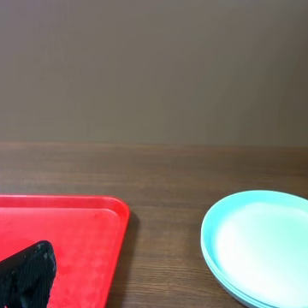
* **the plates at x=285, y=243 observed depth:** 34.5 centimetres
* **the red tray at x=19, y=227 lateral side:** Left
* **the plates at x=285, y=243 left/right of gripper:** Right
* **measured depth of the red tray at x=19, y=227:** 37.1 centimetres
